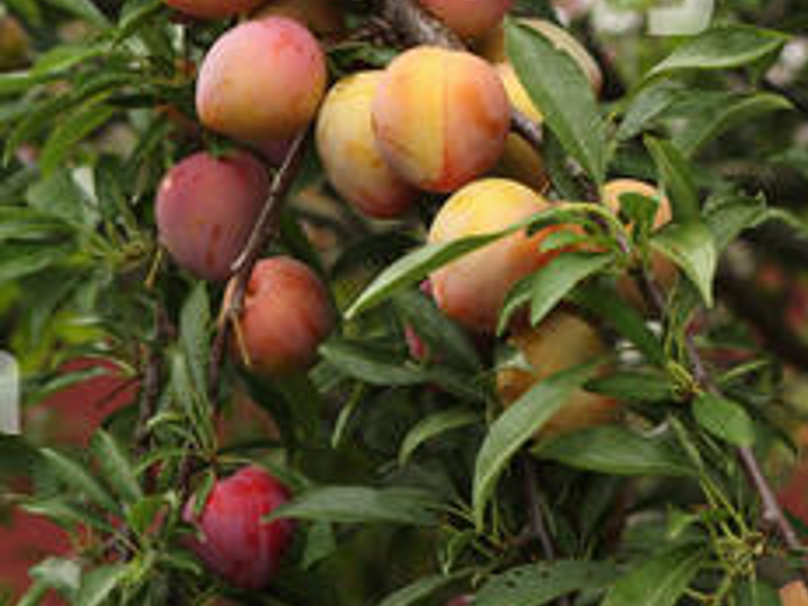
What margin of depth does the point at (x=120, y=54) have over the thin twig at (x=753, y=471) in millimetres? No need to be exact. Answer: 222
What distance is the ripening plum at (x=358, y=152) from the camera at in millimetres? No need to be exact. Answer: 908
Is the point at (x=229, y=68) more distant from the camera than 540 mm? Answer: yep
how far is it the ripening plum at (x=358, y=152) to the thin twig at (x=753, y=471)
(Unit: millimetres) No need to be exact. Answer: 179
dist the point at (x=120, y=54) to the point at (x=599, y=285) in millimetres? No need to be exact. Answer: 281
Give an estimate of the distance between the point at (x=141, y=527) and the point at (x=229, y=68). (Unit: millimetres) No need to be exact. Answer: 160
